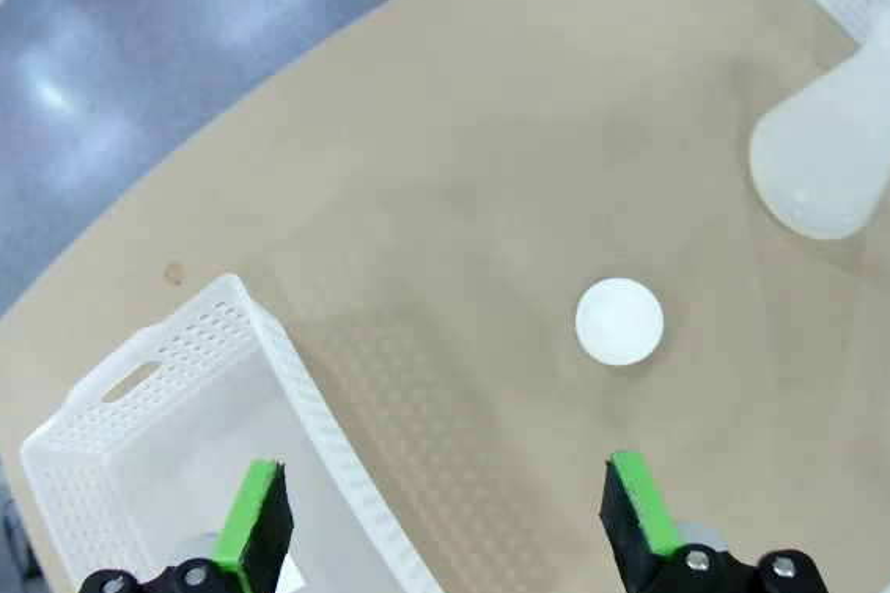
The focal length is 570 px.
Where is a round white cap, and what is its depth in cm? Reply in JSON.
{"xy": [620, 318], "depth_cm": 33.6}
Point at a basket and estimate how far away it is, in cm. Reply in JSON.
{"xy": [134, 471], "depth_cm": 36.8}
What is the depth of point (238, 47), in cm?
154.7
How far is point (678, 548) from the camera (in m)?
0.098
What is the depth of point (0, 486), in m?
1.335
